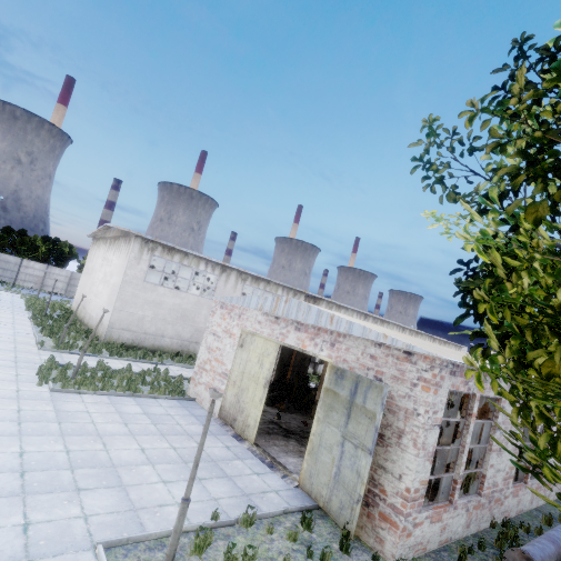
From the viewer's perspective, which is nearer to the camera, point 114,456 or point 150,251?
point 114,456

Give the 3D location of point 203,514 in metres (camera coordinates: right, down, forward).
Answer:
(-1.79, 5.56, 8.30)

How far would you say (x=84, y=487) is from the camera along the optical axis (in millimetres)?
8314

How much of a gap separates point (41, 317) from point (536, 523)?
3268 cm

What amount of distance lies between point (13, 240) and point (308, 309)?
54.1 meters

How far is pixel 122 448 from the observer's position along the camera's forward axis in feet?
35.0

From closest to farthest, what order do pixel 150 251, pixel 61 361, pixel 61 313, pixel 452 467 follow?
pixel 452 467 → pixel 61 361 → pixel 150 251 → pixel 61 313

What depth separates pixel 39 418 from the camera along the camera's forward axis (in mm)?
11331

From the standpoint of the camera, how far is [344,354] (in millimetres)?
10889

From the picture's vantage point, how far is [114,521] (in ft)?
24.2

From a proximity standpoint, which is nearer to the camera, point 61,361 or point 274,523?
point 274,523

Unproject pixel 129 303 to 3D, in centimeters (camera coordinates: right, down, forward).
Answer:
(-1058, 173, 2557)

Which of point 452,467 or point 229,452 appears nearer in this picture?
point 452,467

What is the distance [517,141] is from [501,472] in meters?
13.2

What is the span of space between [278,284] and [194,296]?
26.5ft

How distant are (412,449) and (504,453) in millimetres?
5682

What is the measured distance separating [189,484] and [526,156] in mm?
6933

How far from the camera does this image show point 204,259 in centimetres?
2865

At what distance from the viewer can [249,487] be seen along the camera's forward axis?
10.1 m

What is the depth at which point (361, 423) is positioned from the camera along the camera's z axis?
926 centimetres

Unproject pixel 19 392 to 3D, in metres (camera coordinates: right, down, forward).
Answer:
(-9.25, 4.03, 12.99)

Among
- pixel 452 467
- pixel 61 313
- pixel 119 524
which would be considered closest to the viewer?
pixel 119 524
